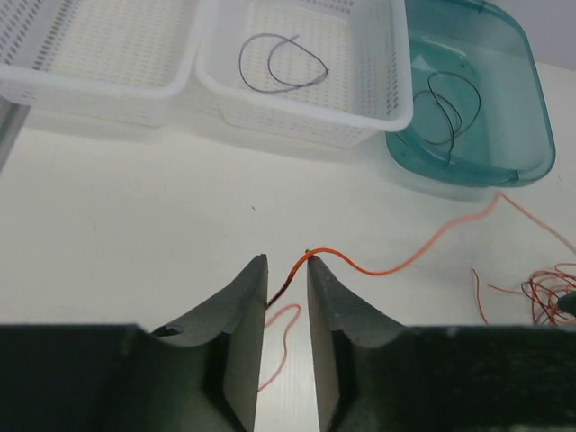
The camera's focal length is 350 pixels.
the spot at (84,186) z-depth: 41.3 centimeters.
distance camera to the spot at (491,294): 47.6 centimeters.
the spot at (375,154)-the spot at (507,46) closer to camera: The spot at (375,154).
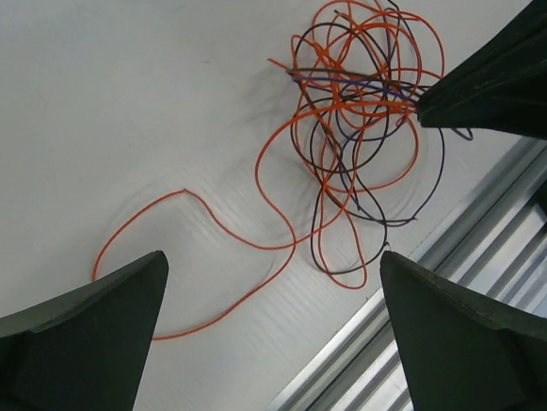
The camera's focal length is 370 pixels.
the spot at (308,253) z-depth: 28.9 centimeters.
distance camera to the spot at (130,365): 11.2 centimeters.
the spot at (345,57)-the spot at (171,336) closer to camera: The spot at (171,336).
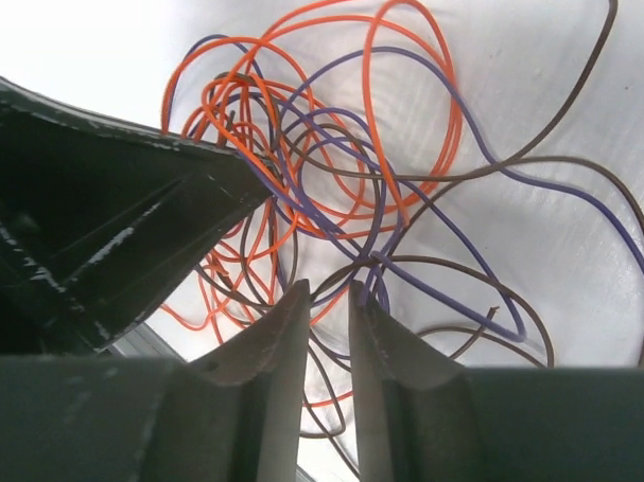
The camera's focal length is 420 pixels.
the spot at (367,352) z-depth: 8.5 centimeters.
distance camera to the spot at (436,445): 3.4 centimeters.
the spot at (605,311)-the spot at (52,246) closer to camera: The spot at (52,246).
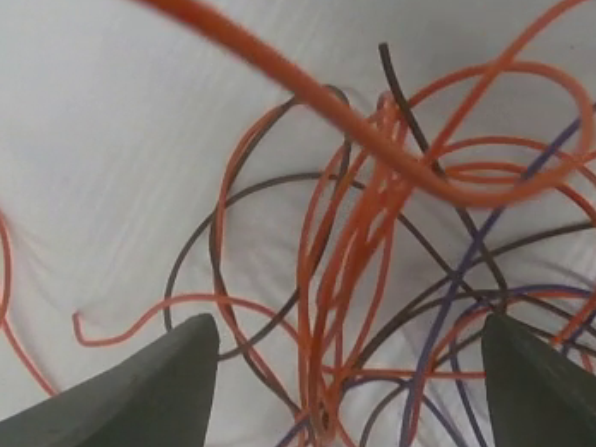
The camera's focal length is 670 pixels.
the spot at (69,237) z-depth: 22.2 centimeters.
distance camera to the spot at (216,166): 20.5 centimeters.
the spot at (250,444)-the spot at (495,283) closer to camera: The spot at (495,283).
